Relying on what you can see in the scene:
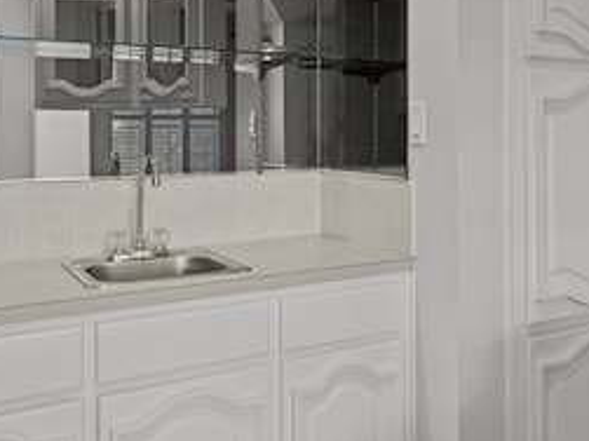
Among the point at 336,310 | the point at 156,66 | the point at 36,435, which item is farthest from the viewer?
the point at 156,66

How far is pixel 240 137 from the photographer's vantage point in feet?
8.45

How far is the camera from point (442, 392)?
6.79 ft

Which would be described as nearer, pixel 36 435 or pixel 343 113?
pixel 36 435

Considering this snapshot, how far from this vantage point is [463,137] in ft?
6.37

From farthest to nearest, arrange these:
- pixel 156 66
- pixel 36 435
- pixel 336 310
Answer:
pixel 156 66, pixel 336 310, pixel 36 435

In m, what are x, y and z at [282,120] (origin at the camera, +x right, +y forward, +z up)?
(-0.03, 2.61, 0.34)

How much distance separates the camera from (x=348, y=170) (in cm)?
251

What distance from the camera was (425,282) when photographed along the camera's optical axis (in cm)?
211

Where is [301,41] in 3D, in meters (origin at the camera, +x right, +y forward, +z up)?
(0.03, 2.57, 0.61)

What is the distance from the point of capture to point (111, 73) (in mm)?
2391

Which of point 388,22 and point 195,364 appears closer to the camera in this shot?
point 195,364

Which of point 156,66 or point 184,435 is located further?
point 156,66

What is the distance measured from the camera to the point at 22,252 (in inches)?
89.7

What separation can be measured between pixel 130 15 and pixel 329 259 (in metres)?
0.97

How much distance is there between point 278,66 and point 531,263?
1.07m

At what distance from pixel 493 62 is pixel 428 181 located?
1.21 feet

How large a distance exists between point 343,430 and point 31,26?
1412 millimetres

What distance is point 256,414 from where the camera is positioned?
1.97 metres

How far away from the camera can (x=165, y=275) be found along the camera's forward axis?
2360 millimetres

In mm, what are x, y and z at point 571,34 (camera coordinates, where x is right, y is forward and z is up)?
(779, 2051, 524)

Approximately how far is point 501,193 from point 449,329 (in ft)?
1.26

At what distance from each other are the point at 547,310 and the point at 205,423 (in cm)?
96
